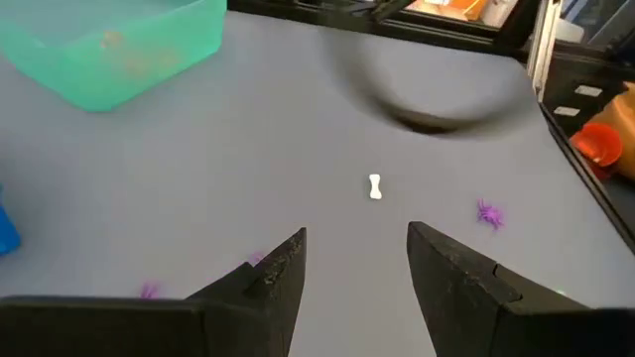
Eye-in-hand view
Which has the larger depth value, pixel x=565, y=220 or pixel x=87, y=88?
pixel x=565, y=220
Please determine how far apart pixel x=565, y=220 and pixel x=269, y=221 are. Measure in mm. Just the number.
279
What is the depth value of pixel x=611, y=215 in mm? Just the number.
320
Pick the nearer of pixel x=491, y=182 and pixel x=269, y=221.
pixel x=269, y=221
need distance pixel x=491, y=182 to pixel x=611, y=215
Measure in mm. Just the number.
128
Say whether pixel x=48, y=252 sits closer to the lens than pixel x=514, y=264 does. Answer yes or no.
yes
